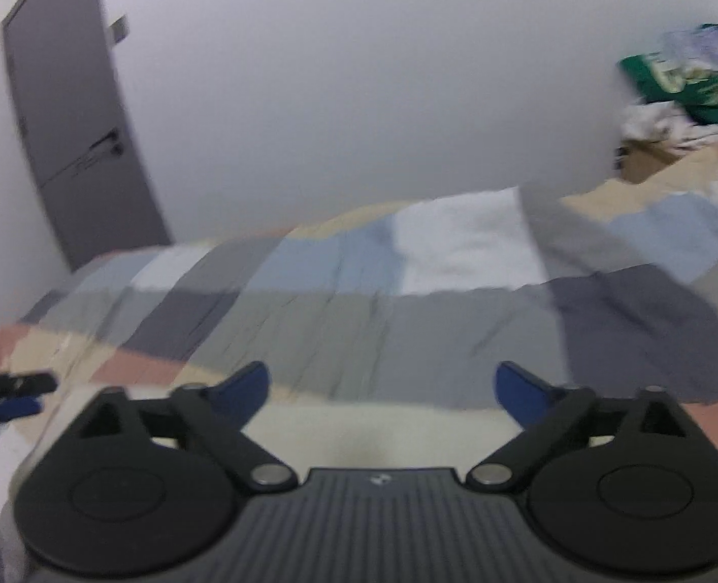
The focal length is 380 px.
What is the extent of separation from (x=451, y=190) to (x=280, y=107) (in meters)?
0.574

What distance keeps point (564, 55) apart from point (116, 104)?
5.055 feet

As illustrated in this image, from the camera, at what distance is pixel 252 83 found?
3.254 ft

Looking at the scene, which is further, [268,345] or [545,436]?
[268,345]

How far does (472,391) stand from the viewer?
296 mm

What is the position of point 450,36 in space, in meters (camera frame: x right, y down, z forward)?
(0.233, -0.678, 0.809)

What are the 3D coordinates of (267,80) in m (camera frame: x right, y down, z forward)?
(-0.283, -0.628, 0.978)

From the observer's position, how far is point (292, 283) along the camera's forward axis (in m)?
0.539

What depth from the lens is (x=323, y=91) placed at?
972mm

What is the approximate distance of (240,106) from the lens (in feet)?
3.412

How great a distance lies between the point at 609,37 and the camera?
678 mm

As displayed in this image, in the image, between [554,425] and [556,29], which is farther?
[556,29]

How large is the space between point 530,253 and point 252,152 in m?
0.990

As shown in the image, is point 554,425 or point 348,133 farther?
point 348,133

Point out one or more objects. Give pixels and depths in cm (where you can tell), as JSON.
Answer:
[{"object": "grey door", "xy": [72, 129]}, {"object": "cardboard box", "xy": [646, 159], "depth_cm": 68.2}, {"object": "patchwork cloth", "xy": [377, 306], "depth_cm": 43.4}, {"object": "green bag", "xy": [707, 83]}]

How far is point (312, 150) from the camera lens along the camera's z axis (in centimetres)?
108.1

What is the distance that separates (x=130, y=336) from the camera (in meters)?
0.524

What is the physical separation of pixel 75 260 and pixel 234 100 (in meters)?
1.355
